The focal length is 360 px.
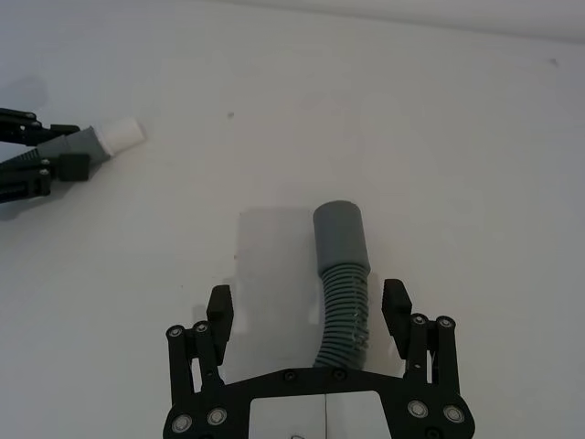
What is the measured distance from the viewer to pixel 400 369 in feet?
0.66

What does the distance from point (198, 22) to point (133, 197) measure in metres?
0.21

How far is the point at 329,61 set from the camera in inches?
12.59

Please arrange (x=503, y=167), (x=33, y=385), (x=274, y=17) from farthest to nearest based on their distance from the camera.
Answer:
(x=274, y=17) → (x=503, y=167) → (x=33, y=385)

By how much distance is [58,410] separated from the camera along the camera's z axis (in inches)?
7.76

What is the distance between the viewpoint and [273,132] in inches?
11.13

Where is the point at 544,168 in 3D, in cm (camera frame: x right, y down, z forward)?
(18.1, -3.7, 25.8)

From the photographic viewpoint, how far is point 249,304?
8.65 inches

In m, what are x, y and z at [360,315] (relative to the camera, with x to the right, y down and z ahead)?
(0.033, 0.048, 0.177)

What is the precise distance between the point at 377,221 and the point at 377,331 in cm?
7.3

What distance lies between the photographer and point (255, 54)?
32.8cm

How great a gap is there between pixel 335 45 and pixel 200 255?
0.757ft

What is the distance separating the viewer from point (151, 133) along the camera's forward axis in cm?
28.7

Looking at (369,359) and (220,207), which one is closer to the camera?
(369,359)

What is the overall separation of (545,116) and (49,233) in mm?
382

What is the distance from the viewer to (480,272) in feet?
0.74

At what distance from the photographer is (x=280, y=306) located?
218mm

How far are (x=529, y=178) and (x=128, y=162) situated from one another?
295mm

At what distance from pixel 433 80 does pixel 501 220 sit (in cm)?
13.7

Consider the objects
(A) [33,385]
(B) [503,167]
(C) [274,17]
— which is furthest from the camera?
(C) [274,17]

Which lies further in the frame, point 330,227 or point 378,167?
point 378,167

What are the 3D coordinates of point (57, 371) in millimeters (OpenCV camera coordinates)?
(-138, 88, 207)

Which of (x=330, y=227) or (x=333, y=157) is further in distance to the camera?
(x=333, y=157)
